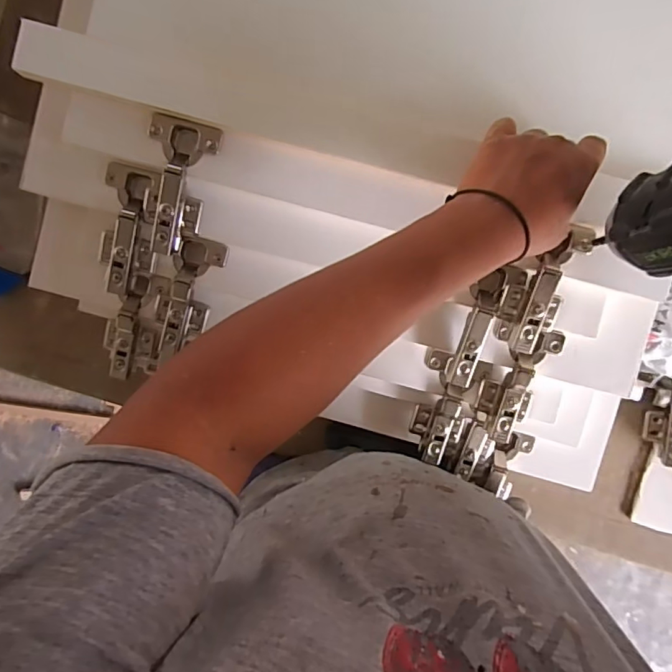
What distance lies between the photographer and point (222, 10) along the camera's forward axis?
402 mm

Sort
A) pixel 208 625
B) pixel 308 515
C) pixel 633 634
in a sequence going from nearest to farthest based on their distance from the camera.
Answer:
1. pixel 208 625
2. pixel 308 515
3. pixel 633 634

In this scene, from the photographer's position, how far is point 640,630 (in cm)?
148.9

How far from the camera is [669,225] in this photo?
0.273 meters

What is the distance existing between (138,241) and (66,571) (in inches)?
12.26

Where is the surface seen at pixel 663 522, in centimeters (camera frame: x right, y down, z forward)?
(34.9, 19.9, 56.6)

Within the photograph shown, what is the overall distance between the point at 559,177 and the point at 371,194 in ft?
0.458

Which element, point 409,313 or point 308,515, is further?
point 308,515

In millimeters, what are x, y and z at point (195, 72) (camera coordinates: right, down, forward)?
(-126, -235, 421)

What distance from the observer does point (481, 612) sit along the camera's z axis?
261 millimetres

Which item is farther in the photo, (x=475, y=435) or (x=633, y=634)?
(x=633, y=634)

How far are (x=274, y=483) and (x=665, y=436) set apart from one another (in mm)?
410

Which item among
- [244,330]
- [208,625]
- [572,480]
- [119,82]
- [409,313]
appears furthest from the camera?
[572,480]

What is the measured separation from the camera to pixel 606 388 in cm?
47.7

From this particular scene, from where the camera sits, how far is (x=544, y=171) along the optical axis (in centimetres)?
33.3

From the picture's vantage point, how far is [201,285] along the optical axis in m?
0.458

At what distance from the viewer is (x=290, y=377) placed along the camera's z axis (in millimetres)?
263

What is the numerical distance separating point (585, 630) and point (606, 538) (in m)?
0.334

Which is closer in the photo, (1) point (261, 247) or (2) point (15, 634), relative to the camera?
(2) point (15, 634)

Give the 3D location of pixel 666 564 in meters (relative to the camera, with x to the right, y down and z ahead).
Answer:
(0.355, 0.247, 0.575)

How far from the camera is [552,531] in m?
0.564

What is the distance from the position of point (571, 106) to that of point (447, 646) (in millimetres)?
438

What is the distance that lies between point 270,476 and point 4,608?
355 millimetres
